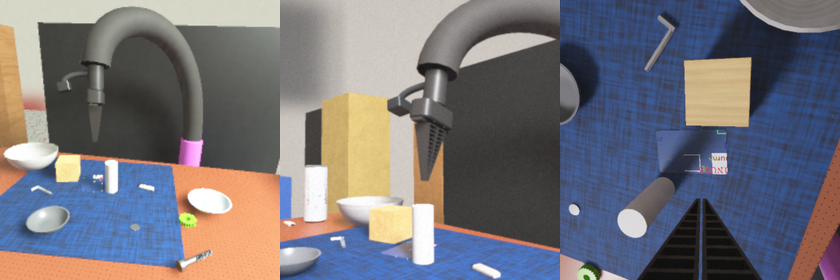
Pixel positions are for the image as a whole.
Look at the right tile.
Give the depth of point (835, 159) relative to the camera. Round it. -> Roughly 22cm.
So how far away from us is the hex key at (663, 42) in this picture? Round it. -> Estimated at 23cm.
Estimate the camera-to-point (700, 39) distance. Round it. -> That's 22cm.
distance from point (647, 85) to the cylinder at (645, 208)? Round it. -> My estimate is 14cm.
